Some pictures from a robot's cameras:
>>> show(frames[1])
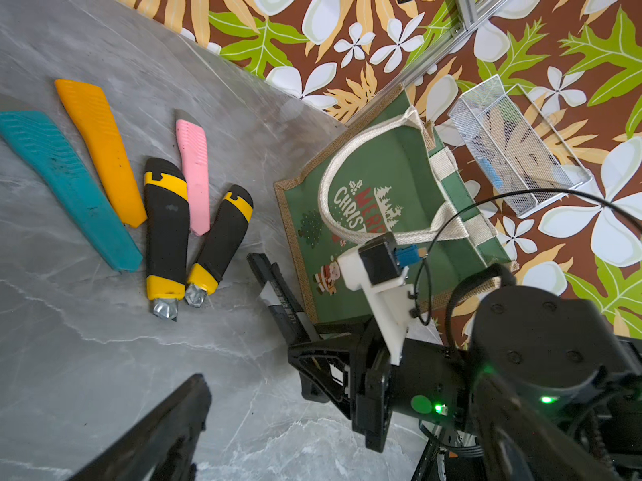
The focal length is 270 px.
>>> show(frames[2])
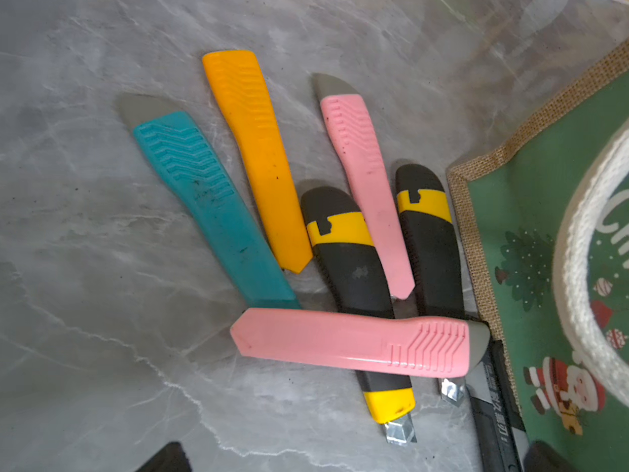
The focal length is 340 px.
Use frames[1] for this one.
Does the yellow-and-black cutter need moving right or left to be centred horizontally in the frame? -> Right.
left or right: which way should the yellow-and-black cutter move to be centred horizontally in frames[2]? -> Left.
